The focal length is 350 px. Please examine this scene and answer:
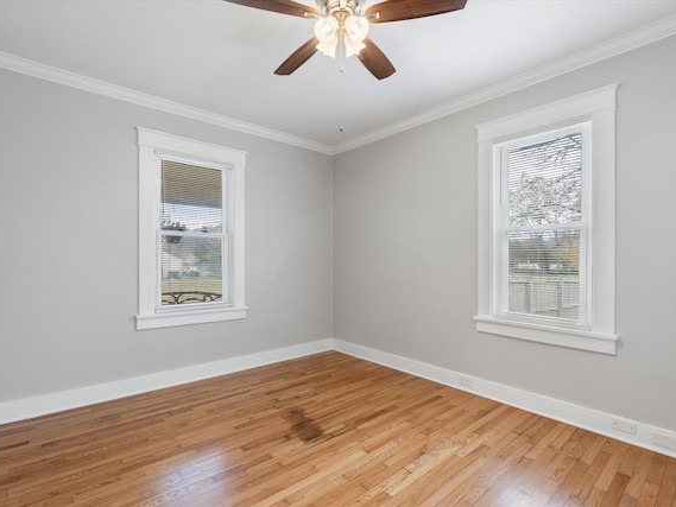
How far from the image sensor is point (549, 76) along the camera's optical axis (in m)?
2.86

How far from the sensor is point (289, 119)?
3.86 metres

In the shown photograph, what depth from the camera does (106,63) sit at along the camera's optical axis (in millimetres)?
2700

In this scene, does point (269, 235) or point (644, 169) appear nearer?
point (644, 169)

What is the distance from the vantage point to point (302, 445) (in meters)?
2.36

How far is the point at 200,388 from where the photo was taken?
3.35m

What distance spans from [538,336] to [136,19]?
377cm

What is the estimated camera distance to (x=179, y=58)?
104 inches

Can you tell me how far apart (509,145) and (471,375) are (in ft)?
7.13

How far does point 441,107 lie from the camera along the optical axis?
11.6ft

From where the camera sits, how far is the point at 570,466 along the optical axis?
2.19 metres

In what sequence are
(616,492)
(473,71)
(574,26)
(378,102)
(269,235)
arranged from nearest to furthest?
(616,492) → (574,26) → (473,71) → (378,102) → (269,235)

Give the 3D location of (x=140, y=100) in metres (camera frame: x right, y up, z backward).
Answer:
(-1.88, 1.46, -3.22)

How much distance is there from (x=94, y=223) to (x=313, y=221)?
247 centimetres

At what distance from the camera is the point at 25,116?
270 cm

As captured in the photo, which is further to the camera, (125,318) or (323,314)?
(323,314)

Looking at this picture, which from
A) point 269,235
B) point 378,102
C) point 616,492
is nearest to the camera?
point 616,492

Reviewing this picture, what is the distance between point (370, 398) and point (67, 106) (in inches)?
145

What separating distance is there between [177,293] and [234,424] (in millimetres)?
1564

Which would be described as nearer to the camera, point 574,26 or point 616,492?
point 616,492

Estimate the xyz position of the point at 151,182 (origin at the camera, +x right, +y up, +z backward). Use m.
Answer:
(-1.83, 0.70, -3.31)

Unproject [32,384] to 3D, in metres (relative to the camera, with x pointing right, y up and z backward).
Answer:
(-2.47, -1.06, -2.71)

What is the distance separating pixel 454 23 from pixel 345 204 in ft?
8.61
